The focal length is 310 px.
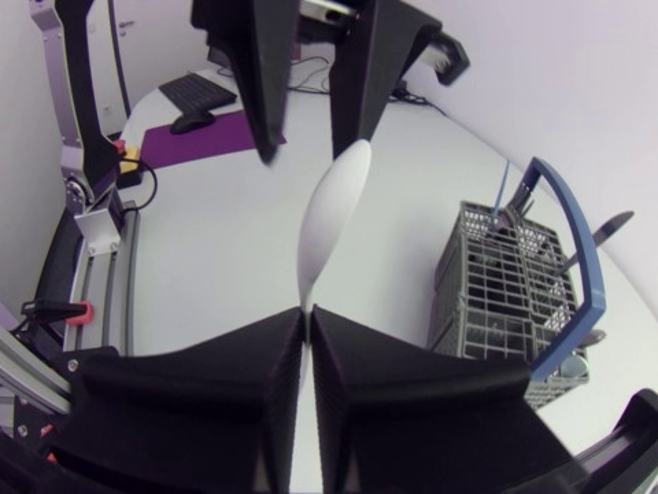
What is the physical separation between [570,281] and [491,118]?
2.132 feet

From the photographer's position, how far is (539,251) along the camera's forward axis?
1.021 feet

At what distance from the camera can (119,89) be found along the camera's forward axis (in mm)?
1994

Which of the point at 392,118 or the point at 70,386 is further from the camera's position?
the point at 392,118

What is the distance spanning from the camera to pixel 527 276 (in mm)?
276

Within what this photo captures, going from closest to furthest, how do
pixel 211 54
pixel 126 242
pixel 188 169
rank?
pixel 126 242, pixel 188 169, pixel 211 54

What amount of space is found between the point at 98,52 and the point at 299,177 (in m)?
2.629

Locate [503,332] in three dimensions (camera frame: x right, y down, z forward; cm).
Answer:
(14.8, 7.3, 22.7)

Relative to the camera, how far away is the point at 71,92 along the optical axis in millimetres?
228

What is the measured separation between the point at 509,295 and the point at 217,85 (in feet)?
3.426

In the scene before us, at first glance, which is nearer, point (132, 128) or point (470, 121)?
point (132, 128)

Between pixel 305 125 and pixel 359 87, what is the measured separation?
28.53 inches

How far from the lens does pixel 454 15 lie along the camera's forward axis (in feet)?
2.322

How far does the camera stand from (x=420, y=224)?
50.8cm

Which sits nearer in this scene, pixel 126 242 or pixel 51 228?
pixel 126 242

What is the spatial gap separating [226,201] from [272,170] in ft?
0.401

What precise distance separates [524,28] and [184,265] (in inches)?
35.85

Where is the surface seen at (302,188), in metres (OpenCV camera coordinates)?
(-0.048, -0.105, 0.555)

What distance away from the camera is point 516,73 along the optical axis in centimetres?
60.9

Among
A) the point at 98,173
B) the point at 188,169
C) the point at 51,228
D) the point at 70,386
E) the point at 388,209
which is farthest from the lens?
the point at 51,228

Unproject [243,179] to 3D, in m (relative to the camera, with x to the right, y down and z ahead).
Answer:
(-0.162, -0.128, 0.567)

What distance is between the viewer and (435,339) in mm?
314

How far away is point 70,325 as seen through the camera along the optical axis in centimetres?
27.0
